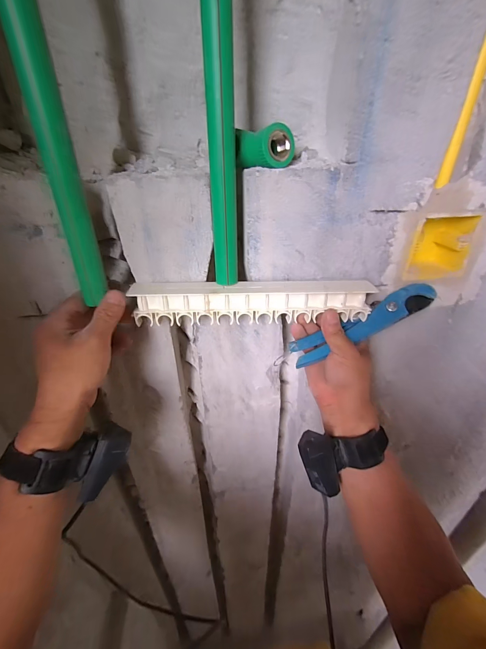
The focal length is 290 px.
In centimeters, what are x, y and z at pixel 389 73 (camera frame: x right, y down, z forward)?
(13.1, -22.3, 25.7)

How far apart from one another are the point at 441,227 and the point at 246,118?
0.953 feet

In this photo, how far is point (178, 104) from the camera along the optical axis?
12.84 inches

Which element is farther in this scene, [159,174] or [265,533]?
[265,533]

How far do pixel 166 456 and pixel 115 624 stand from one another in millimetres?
559

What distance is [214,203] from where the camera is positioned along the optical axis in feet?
0.949

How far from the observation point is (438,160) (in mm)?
305

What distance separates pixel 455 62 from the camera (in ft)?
0.853

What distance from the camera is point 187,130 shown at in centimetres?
33.8

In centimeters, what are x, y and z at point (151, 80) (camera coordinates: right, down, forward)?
(-9.9, -26.4, 31.2)

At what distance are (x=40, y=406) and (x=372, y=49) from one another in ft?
1.367

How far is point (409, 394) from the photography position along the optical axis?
0.502 metres

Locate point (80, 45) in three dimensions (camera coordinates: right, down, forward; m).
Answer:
(-0.166, -0.284, 0.294)

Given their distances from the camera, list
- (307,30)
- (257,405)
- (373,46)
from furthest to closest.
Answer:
1. (257,405)
2. (307,30)
3. (373,46)

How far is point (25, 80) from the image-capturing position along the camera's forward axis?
20.8cm

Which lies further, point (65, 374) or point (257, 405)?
point (257, 405)

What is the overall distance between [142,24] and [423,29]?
10.36 inches

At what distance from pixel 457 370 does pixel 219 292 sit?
428 mm

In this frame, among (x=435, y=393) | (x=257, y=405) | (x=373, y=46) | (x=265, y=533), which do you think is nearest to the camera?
(x=373, y=46)

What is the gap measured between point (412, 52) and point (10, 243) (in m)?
0.414

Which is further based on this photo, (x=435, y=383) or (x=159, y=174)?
(x=435, y=383)

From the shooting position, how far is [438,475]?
2.150ft

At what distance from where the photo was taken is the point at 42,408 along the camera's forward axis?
9.76 inches
